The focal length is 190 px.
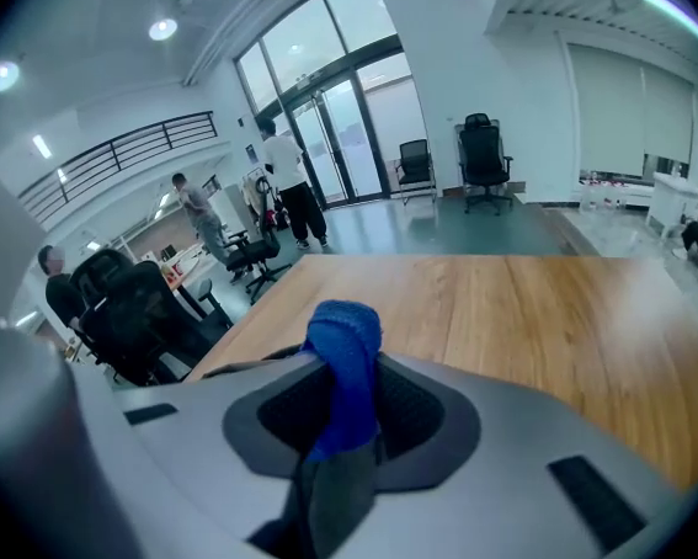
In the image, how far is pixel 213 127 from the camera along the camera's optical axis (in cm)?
339.1

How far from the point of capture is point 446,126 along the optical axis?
2.008 meters

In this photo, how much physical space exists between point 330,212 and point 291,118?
230.8 centimetres

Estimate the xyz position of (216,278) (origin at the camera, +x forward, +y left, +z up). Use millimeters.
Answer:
(2803, 2273, -27)

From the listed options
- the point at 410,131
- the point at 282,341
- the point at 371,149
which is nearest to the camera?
the point at 282,341

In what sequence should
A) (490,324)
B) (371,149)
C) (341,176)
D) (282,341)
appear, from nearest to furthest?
(490,324), (282,341), (371,149), (341,176)

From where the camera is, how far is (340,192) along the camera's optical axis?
3.863m

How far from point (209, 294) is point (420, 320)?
112.5 cm

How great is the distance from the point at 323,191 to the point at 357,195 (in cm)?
89.1

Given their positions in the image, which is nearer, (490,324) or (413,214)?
(490,324)

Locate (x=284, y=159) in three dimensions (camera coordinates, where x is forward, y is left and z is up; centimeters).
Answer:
(187.1, 76.5, 140.6)

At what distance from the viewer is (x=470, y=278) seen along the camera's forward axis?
1.041 feet

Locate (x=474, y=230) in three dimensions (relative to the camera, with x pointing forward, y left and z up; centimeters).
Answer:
(175.3, -137.3, 50.8)

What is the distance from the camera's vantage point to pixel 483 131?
1.593m

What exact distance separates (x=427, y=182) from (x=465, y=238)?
1.727 meters

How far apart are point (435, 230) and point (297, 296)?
2.028 m

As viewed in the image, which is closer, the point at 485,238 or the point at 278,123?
the point at 485,238

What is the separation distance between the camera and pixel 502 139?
1.731m

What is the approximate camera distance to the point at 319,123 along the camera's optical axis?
299.6 centimetres

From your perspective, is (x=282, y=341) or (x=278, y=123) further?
(x=278, y=123)

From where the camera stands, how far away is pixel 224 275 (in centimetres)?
280.4

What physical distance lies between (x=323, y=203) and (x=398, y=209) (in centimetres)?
209.1

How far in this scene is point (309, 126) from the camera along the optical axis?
3.100 meters
